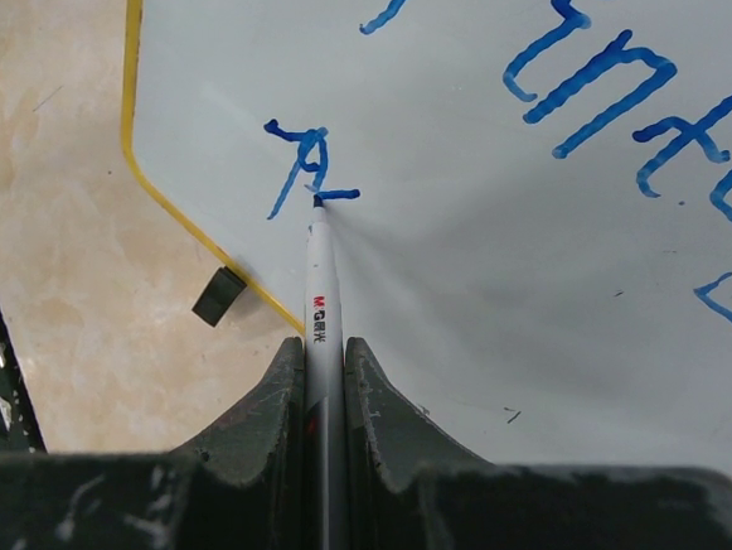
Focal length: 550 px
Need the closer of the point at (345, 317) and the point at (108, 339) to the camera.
point at (345, 317)
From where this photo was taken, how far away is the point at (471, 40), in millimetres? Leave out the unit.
121
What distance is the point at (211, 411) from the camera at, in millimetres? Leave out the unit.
262
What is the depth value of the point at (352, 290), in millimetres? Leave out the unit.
199
